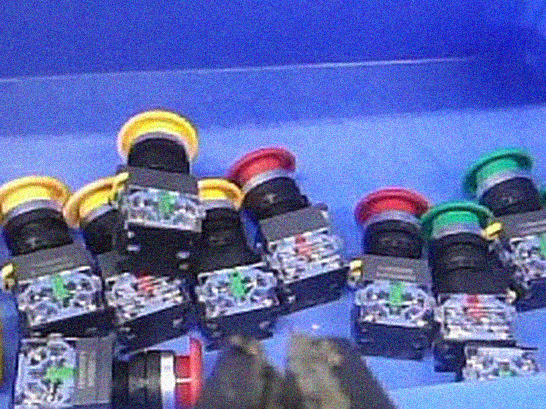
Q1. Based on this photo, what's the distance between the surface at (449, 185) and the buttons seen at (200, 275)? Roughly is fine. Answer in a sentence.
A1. The estimated distance from the buttons seen at (200, 275) to the surface at (449, 185) is 16 cm.

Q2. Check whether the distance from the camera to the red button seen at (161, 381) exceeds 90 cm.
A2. no

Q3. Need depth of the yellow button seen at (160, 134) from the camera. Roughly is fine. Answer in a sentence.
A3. From the viewpoint of this photo, the yellow button seen at (160, 134) is 47 cm away.

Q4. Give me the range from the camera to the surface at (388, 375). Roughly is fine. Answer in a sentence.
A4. The surface at (388, 375) lies at roughly 45 cm from the camera.

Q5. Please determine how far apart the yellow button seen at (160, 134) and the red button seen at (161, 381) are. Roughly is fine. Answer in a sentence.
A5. The straight-line distance between the yellow button seen at (160, 134) and the red button seen at (161, 381) is 12 cm.

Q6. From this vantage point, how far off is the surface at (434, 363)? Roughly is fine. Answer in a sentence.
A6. From the viewpoint of this photo, the surface at (434, 363) is 46 cm away.

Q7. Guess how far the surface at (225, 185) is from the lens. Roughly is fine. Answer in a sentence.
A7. The z-distance from the camera to the surface at (225, 185) is 48 cm.

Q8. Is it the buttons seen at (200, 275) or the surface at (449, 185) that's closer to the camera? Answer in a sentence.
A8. Of the buttons seen at (200, 275) and the surface at (449, 185), the lower depth value goes to the buttons seen at (200, 275).

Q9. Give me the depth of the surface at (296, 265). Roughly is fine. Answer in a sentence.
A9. The camera is separated from the surface at (296, 265) by 46 cm.

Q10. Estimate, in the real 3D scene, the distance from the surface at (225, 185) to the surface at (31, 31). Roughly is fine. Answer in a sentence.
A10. The Euclidean distance from the surface at (225, 185) to the surface at (31, 31) measures 14 cm.

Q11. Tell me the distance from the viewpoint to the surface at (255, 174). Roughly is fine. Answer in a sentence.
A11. The image puts the surface at (255, 174) at a depth of 49 cm.

